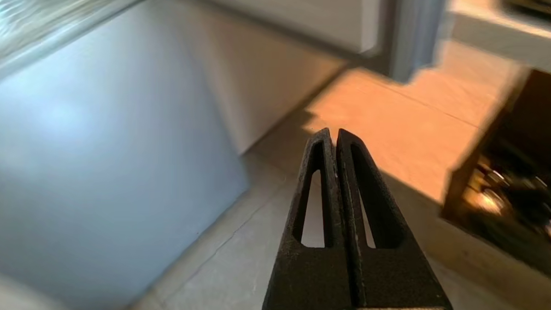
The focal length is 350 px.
I'd like the distance from the camera to point (480, 194). Roughly is fine.
107 centimeters.
What distance is there between point (425, 112) and point (429, 40)? Roughly is fine.
117 centimeters.
Tell me whether point (407, 174) is closer to the camera than point (178, 119). True or false?
False.
Find the distance between point (72, 228) and the camera. Roughly is fine.
84 centimeters.
Distance of point (480, 194) relative to point (204, 165)? Roughly is fine.
86 centimeters.
What's the depth of point (425, 112) in this frame? Roughly is fine.
144 centimeters.
Tell me how far it is between point (407, 174) and point (178, 119). Roughly is fine.
83 centimeters.
What's the depth of point (204, 165) in this frame? Roughly is fine.
105 centimeters.
